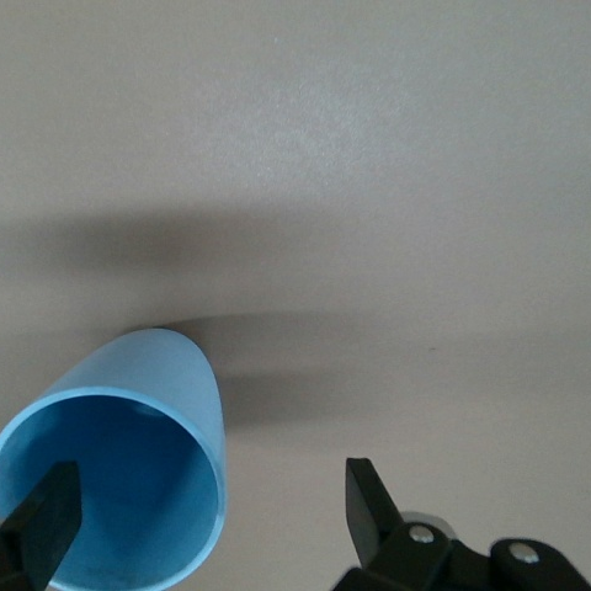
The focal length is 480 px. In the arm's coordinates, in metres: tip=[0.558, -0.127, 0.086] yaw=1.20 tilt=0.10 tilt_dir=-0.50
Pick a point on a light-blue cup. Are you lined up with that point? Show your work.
Light-blue cup: at (136, 413)
Where the gripper would land: (213, 470)
Error right in the picture ≈ -0.047 m
Error up in the picture ≈ -0.022 m (measured parallel to the ground, though from here the point appears above the landing spot)
Picture right, in the arm's axes = (cos(yaw), sin(yaw)) = (cos(1.20), sin(1.20)) = (0.362, 0.932)
Picture up, in the arm's axes = (-sin(yaw), cos(yaw)) = (-0.932, 0.362)
Move = error right × picture right + error up × picture up = -0.047 × (0.362, 0.932) + (-0.022) × (-0.932, 0.362) = (0.003, -0.052) m
Target = tip + move = (0.558, -0.127) + (0.003, -0.052) = (0.561, -0.179) m
Distance to move = √(0.003² + (-0.052)²) = 0.052 m
Lined up (within 0.02 m)? 0.052 ≥ 0.02, so no
